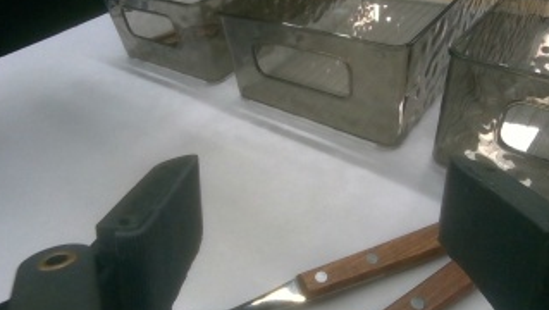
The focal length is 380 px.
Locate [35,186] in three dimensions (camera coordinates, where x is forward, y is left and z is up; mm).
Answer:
(280, 176, -23)

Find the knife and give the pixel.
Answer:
[410,303]

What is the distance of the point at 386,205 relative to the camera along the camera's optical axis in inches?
8.66

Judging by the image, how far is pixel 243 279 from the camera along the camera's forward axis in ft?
0.65

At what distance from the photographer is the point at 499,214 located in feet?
0.25

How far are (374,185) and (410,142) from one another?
0.159ft

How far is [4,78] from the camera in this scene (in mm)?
426

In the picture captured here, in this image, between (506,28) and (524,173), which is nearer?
(524,173)

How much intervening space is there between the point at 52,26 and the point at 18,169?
379 mm

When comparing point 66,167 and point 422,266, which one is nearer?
point 422,266

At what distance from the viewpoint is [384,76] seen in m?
0.22

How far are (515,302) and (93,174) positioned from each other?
0.906 feet

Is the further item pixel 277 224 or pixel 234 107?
pixel 234 107

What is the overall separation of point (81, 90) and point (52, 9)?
286 mm

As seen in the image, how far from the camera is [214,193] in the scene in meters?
0.25

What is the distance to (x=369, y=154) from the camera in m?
0.26

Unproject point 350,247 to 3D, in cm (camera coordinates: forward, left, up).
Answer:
(20.3, -4.2, -5.0)

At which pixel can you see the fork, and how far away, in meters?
(353, 266), 0.180 meters

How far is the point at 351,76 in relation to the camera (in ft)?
0.77
